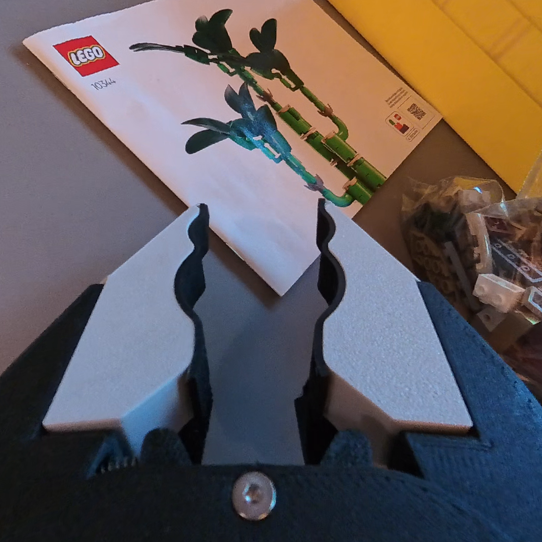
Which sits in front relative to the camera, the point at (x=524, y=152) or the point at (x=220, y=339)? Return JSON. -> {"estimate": "point at (x=220, y=339)"}
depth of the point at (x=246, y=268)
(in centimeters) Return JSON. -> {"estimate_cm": 17.2}
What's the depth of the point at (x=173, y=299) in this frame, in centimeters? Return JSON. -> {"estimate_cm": 8.9}
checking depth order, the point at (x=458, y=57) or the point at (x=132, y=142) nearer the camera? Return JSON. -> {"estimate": "point at (x=132, y=142)"}
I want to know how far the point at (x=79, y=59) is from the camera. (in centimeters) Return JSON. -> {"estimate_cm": 17.7}
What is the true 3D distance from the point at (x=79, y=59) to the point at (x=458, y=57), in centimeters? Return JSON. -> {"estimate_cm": 22.6}
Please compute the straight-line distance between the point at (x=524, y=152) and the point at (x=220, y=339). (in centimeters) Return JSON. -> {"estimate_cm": 22.7}
